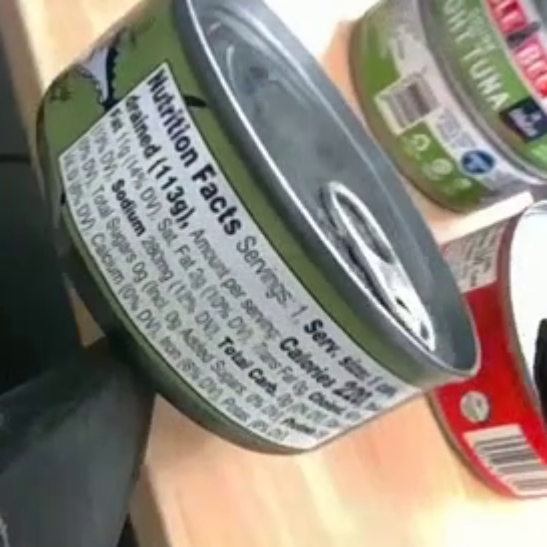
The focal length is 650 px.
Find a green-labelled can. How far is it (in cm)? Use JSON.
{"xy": [241, 269], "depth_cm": 8.4}
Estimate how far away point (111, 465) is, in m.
0.084
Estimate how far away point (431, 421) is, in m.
0.180
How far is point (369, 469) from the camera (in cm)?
15.9
